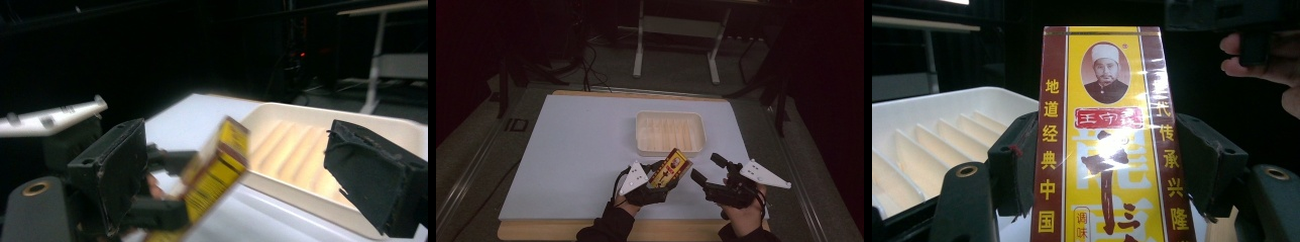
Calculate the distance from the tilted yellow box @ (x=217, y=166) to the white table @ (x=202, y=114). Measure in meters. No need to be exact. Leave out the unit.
0.52
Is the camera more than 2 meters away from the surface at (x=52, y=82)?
Nope
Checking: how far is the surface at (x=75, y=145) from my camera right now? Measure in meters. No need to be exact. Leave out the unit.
0.18
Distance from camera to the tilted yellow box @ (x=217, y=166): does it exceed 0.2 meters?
Nope
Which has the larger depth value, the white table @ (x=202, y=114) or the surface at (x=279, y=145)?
white table @ (x=202, y=114)
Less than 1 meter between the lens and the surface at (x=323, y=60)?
Nope
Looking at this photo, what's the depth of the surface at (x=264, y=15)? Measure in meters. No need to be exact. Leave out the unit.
1.25
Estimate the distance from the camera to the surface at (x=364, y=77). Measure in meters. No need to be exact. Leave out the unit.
1.93
